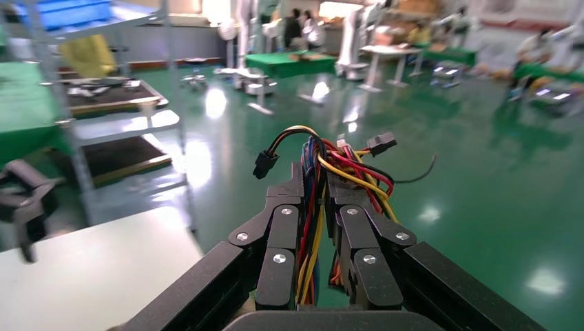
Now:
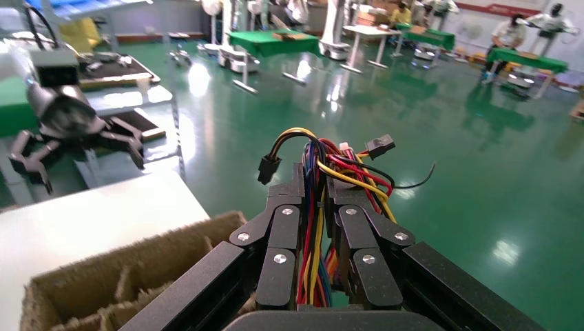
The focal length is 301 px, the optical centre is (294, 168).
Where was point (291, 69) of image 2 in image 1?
[308, 90]
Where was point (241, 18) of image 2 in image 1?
[256, 41]
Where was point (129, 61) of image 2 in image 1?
[136, 84]
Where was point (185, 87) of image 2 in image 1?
[201, 112]
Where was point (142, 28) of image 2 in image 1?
[160, 55]
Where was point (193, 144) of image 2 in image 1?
[206, 171]
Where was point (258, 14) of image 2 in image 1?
[274, 37]
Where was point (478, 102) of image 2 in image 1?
[506, 120]
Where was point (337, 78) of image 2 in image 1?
[355, 99]
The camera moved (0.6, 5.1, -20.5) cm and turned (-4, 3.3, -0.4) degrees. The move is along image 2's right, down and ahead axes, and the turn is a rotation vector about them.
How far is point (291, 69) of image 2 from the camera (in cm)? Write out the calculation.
In image 1: (308, 90)
Lens distortion: small
With the camera's turn undone = (308, 90) rotated by (4, -3.3, 0.4) degrees = (291, 67)
Parallax in y = 67 - 69 = -2 px, too small to triangulate
Depth ≈ 549.9 cm
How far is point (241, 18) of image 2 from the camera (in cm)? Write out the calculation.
In image 1: (256, 41)
Lens distortion: small
With the camera's turn undone = (256, 41) rotated by (4, -3.3, 0.4) degrees = (238, 14)
Parallax in y = 14 - 18 = -4 px, too small to triangulate
Depth ≈ 471.6 cm
